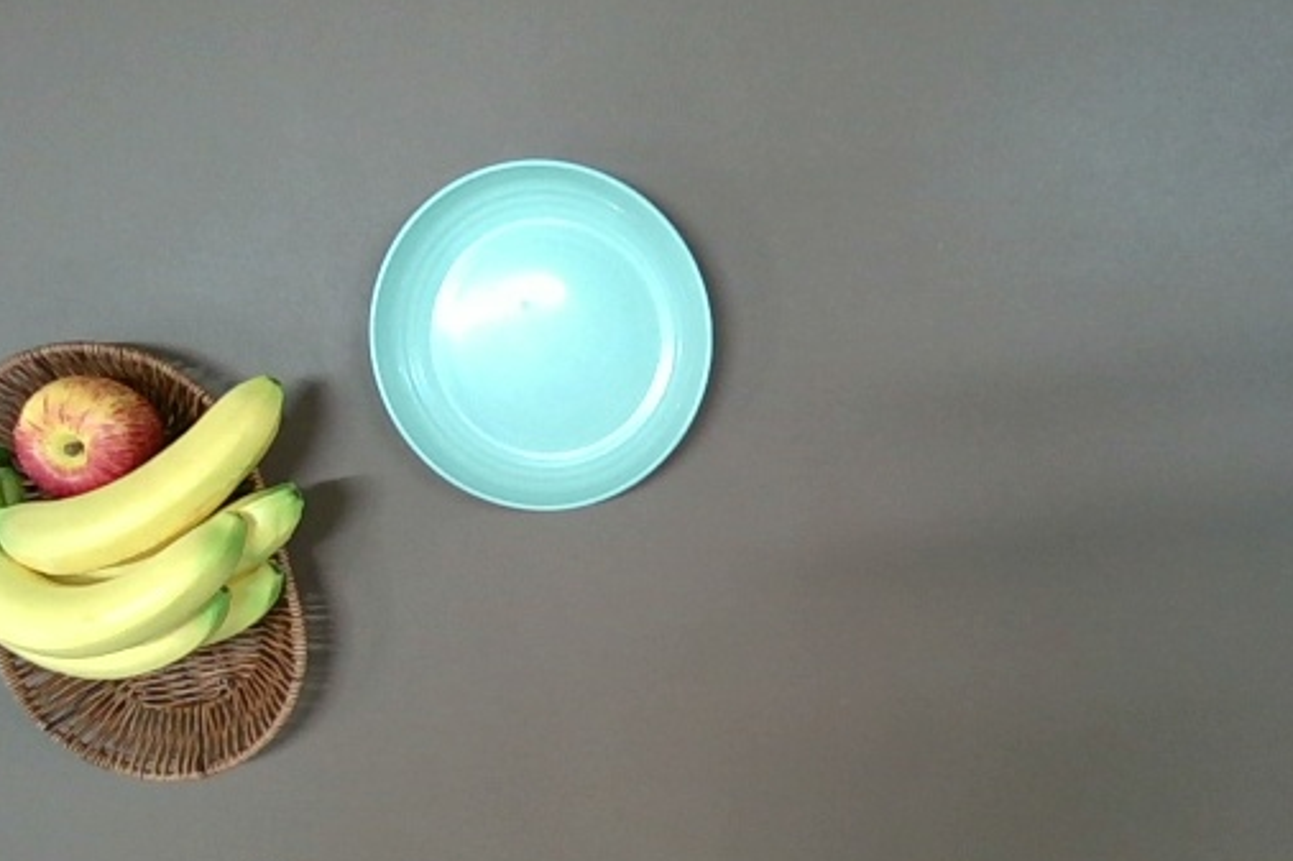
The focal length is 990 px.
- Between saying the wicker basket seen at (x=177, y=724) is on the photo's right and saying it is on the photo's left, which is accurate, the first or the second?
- The second
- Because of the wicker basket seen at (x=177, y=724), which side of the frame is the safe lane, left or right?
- Right
